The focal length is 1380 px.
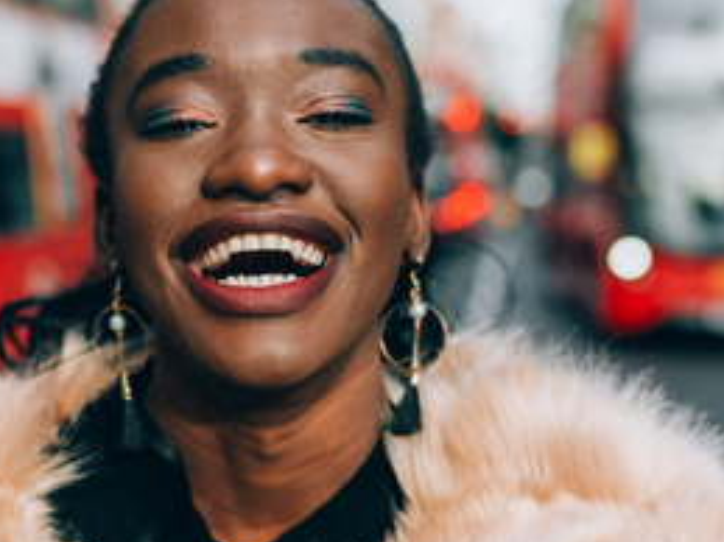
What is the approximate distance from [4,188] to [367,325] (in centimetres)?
899

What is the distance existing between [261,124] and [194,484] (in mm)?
442

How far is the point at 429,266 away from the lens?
174 centimetres

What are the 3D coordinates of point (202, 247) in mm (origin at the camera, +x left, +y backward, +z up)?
(164, -1401, 24)

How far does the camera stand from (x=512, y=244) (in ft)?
110

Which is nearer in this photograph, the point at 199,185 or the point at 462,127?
the point at 199,185

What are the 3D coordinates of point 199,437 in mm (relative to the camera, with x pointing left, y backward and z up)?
(185, -1554, -190)

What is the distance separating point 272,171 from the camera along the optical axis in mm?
1367

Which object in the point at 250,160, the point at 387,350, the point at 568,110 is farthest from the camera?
the point at 568,110

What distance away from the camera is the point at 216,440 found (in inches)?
60.6

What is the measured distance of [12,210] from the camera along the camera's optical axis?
10.3m

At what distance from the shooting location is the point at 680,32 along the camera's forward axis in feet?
41.1

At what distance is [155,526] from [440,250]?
1.90ft

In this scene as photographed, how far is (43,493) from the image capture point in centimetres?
145

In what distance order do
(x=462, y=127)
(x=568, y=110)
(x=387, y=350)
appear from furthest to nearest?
(x=462, y=127) > (x=568, y=110) > (x=387, y=350)

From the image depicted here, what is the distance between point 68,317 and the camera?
1.81m

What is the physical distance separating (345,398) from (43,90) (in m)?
9.96

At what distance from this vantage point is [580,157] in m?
13.8

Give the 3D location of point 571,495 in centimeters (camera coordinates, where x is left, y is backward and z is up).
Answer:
(-21, -140, -23)

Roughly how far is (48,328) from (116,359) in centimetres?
16

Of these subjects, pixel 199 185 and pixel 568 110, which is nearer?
pixel 199 185

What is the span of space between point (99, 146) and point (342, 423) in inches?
16.8

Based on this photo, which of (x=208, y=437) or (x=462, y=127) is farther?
(x=462, y=127)
